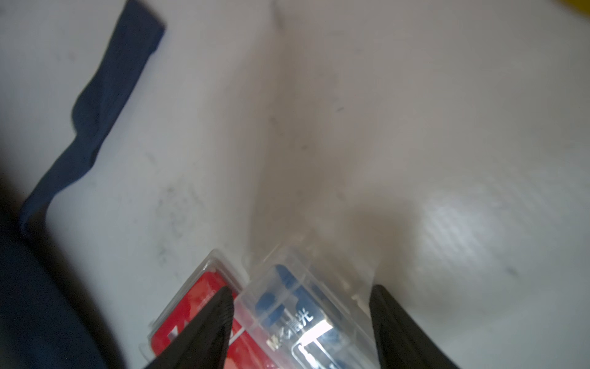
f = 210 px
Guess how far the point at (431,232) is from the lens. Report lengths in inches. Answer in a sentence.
The camera is 3.4 in from the point at (431,232).
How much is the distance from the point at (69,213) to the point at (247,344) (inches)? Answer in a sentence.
My estimate is 5.8 in.
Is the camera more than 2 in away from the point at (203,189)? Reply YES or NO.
YES
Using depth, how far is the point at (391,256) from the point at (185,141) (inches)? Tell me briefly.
4.6 in
